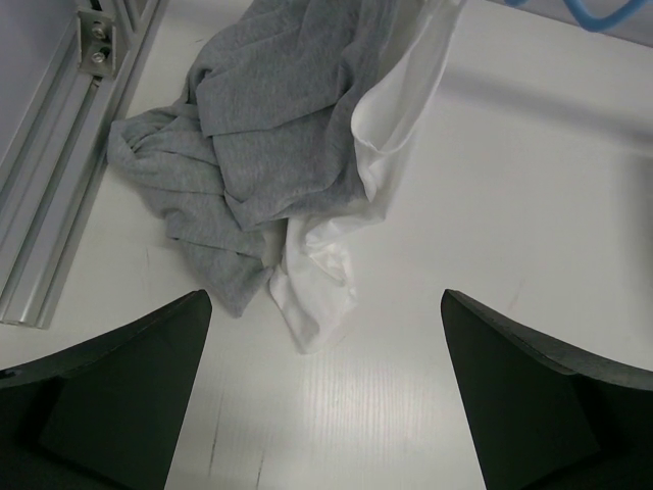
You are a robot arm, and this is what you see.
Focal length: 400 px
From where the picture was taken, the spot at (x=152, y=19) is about 44.3 cm away.
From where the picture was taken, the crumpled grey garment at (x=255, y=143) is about 34.0 cm away.
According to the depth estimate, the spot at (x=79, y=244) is 36.5 cm from the camera.
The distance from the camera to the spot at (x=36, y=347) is 33.1 cm.
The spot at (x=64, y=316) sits 34.3 cm from the camera.
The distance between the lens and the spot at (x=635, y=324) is 45.6 cm.
